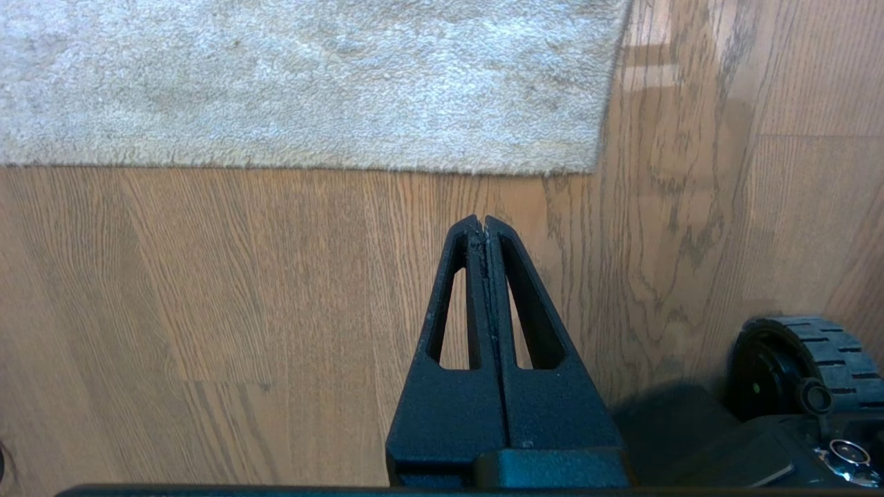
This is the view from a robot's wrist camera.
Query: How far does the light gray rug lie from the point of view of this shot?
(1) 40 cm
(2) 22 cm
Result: (1)
